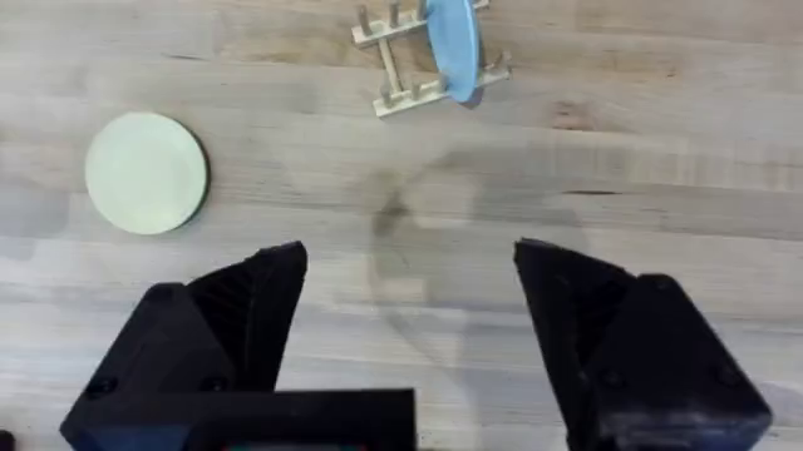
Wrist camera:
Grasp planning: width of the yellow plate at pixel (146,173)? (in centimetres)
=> 12.2
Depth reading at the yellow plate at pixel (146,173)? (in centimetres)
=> 44.0
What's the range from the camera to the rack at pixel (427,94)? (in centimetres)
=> 41.7
